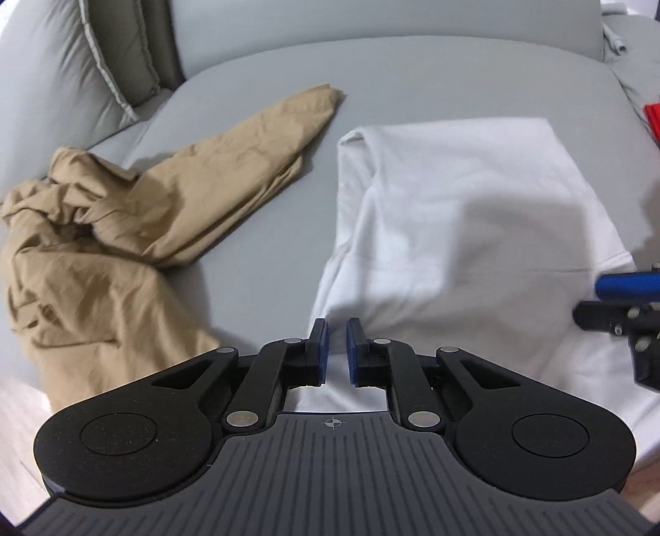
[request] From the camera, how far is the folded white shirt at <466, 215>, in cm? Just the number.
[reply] 18.0
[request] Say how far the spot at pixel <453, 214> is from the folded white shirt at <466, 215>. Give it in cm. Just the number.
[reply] 0.9
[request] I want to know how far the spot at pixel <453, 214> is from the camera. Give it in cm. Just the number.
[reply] 18.0
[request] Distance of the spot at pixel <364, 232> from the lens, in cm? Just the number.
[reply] 17.5
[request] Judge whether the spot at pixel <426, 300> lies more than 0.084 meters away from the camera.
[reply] Yep
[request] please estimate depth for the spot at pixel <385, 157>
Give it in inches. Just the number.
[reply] 8.4
